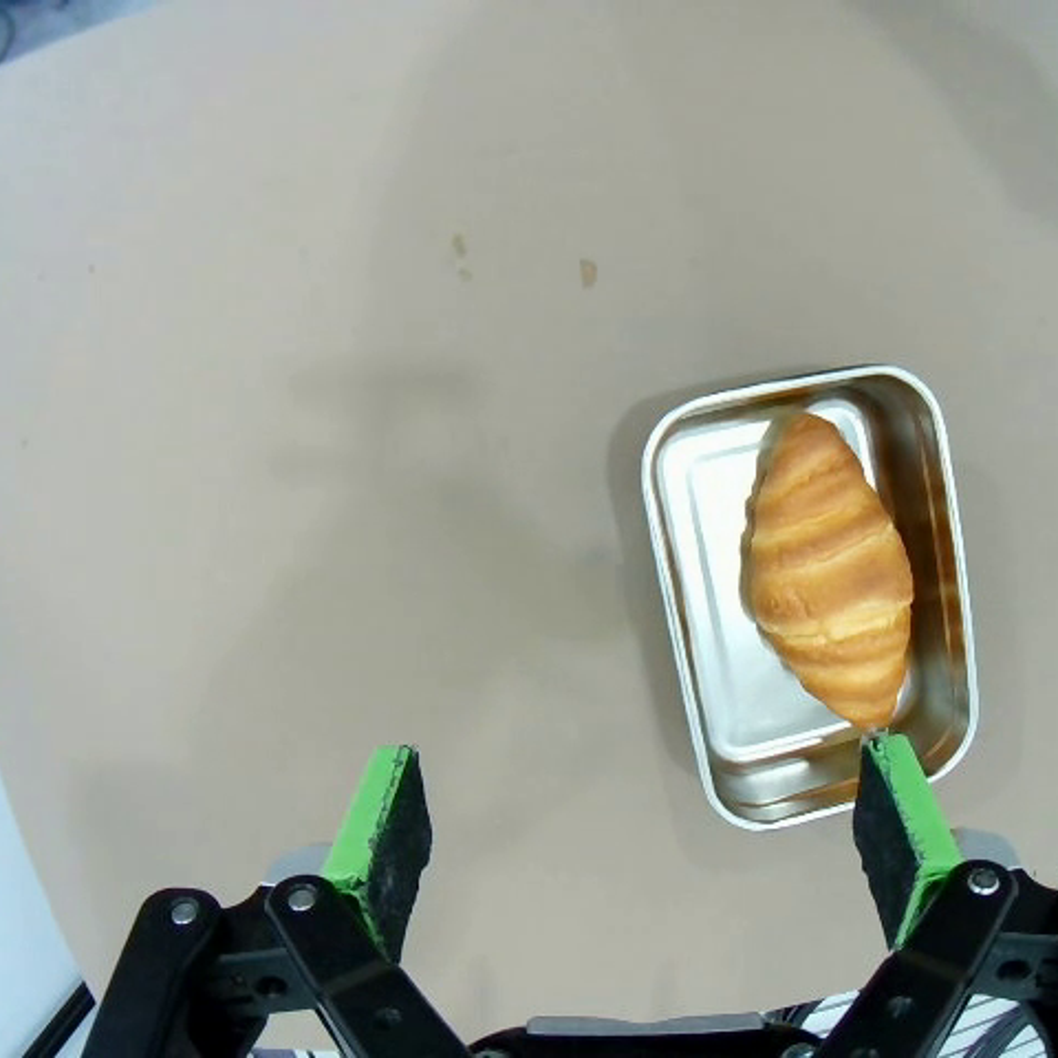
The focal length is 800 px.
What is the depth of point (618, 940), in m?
0.39
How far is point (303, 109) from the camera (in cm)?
32.0
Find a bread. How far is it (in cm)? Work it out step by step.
Pixel: (827, 574)
Opposite edges: (829, 424), (829, 706)
Size in pixels = 706 - 424 = 282 px
Real size ≈ 12.4 cm
Depth = focal length * real size / size in pixels = 800 * 12.4 / 282 = 35.2 cm
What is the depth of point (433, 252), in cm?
33.5
